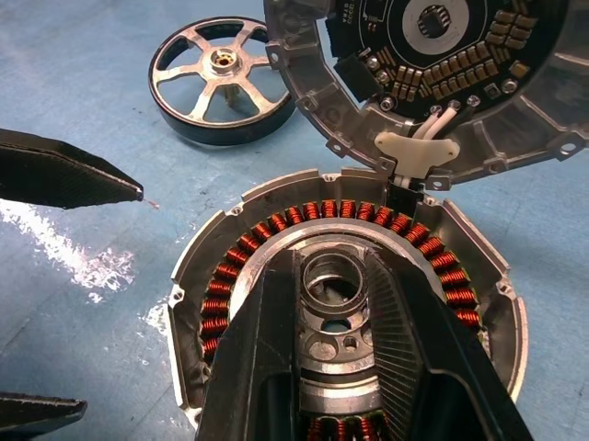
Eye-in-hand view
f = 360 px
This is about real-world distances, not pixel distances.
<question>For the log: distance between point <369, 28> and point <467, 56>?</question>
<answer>Approximately 2.7 cm.</answer>
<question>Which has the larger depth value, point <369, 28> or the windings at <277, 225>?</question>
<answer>My answer is the windings at <277, 225>.</answer>
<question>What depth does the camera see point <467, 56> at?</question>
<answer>Somewhere near 9.4 cm.</answer>
